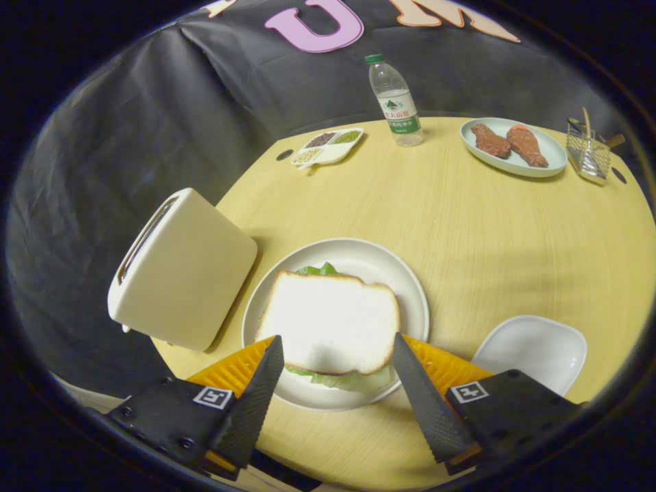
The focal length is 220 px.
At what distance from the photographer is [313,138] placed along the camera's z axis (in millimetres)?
538

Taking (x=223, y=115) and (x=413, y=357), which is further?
(x=223, y=115)

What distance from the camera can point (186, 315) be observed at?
24.0cm

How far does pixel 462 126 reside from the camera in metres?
0.30

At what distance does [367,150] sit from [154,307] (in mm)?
481

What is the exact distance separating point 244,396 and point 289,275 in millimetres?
189

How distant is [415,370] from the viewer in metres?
0.09

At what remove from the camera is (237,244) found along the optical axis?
1.004 feet

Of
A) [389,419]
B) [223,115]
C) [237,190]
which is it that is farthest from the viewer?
[223,115]

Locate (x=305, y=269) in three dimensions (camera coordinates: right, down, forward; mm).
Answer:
(-28, 32, 266)

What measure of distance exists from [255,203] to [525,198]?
1.641ft

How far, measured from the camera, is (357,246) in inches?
10.32

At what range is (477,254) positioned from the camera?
210 millimetres

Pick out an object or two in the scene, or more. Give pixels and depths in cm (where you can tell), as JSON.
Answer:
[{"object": "round plate", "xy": [406, 288], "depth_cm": 21.3}, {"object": "wooden table", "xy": [477, 225], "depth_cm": 22.9}, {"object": "toaster", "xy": [184, 270], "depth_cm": 23.6}, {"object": "leafy greens", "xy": [341, 379], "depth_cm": 17.3}, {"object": "empty white tray", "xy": [532, 346]}, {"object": "bread", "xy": [331, 321], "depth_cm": 20.3}]

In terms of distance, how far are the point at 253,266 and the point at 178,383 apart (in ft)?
0.94

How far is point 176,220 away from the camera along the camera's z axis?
0.22m

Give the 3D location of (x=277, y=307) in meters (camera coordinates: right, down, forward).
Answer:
(-0.057, 0.077, 0.236)

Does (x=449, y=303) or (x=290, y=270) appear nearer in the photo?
(x=449, y=303)
